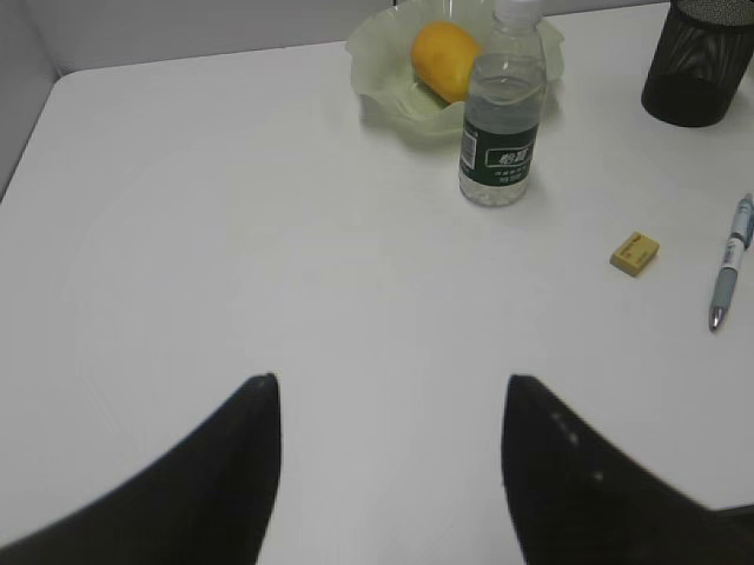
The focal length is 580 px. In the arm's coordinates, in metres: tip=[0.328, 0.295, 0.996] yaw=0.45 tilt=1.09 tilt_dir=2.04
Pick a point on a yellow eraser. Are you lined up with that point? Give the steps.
Yellow eraser: at (637, 250)
Going straight down, the gripper lands: below the picture
Gap right in the picture ≈ 0.185 m
Gap up in the picture ≈ 0.244 m
Picture right, in the arm's axes = (cos(yaw), sin(yaw)) = (cos(0.45), sin(0.45)) = (0.900, 0.435)
Picture up, in the arm's axes = (-sin(yaw), cos(yaw)) = (-0.435, 0.900)
Move = gap right × picture right + gap up × picture up = 0.185 × (0.900, 0.435) + 0.244 × (-0.435, 0.900) = (0.060, 0.300) m
Goal = tip + move = (0.328, 0.295) + (0.060, 0.300) = (0.388, 0.595) m
Distance to move = √(0.060² + 0.300²) = 0.306 m
Lined up (within 0.02 m)? 0.306 ≥ 0.02, so no
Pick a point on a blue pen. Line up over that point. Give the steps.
Blue pen: at (742, 230)
Going straight down, the gripper lands: below the picture
Gap right in the picture ≈ 0.274 m
Gap up in the picture ≈ 0.272 m
Picture right, in the arm's axes = (cos(yaw), sin(yaw)) = (cos(0.45), sin(0.45)) = (0.900, 0.435)
Picture up, in the arm's axes = (-sin(yaw), cos(yaw)) = (-0.435, 0.900)
Move = gap right × picture right + gap up × picture up = 0.274 × (0.900, 0.435) + 0.272 × (-0.435, 0.900) = (0.128, 0.364) m
Goal = tip + move = (0.328, 0.295) + (0.128, 0.364) = (0.456, 0.659) m
Distance to move = √(0.128² + 0.364²) = 0.386 m
Lined up before moving (within 0.02 m)? 0.386 ≥ 0.02, so no
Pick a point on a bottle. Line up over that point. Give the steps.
Bottle: at (509, 75)
Going straight down, the gripper lands: below the picture
Gap right in the picture ≈ 0.084 m
Gap up in the picture ≈ 0.317 m
Picture right, in the arm's axes = (cos(yaw), sin(yaw)) = (cos(0.45), sin(0.45)) = (0.900, 0.435)
Picture up, in the arm's axes = (-sin(yaw), cos(yaw)) = (-0.435, 0.900)
Move = gap right × picture right + gap up × picture up = 0.084 × (0.900, 0.435) + 0.317 × (-0.435, 0.900) = (-0.062, 0.322) m
Goal = tip + move = (0.328, 0.295) + (-0.062, 0.322) = (0.266, 0.617) m
Distance to move = √((-0.062)² + 0.322²) = 0.328 m
Lined up before moving (within 0.02 m)? 0.328 ≥ 0.02, so no
